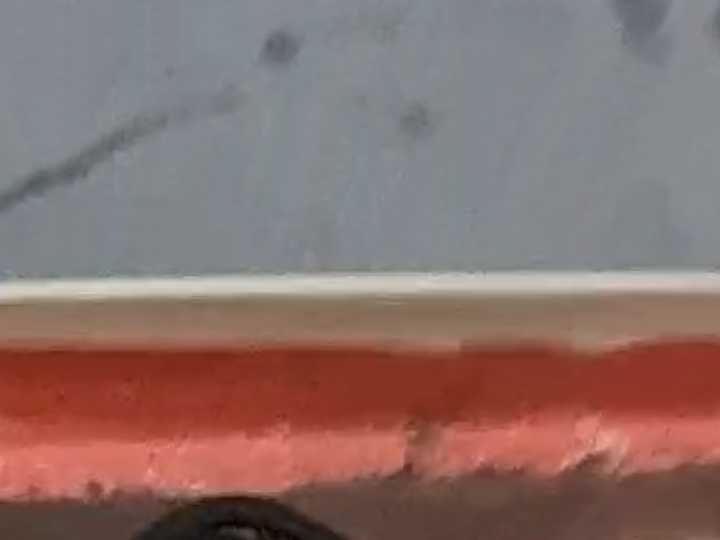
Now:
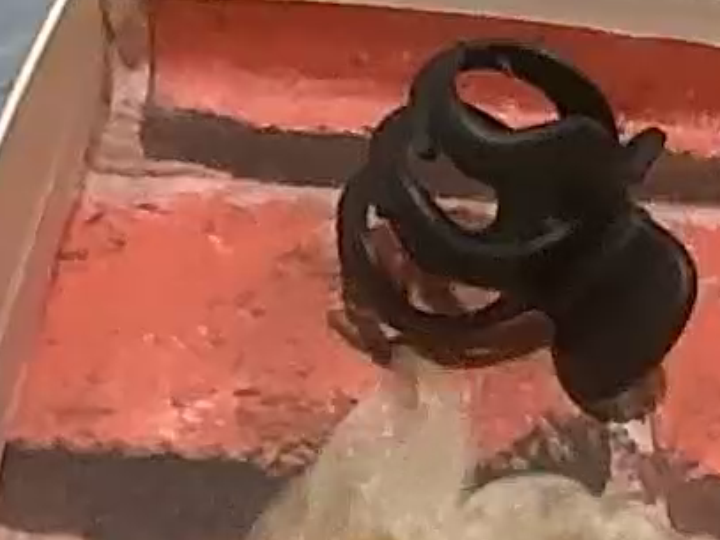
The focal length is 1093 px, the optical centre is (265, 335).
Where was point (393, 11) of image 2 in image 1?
[94, 351]
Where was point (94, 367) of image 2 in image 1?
out of view
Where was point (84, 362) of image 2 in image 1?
out of view
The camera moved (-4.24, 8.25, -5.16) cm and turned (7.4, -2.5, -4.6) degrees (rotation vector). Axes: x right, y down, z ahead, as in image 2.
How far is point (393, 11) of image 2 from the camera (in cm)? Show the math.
Match in image 1: (94, 351)
Lens distortion: too large to triangulate
Estimated depth ≈ 20.5 cm
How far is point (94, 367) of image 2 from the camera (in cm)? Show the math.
Match in image 1: out of view, so can't triangulate
Estimated depth ≈ 17.4 cm
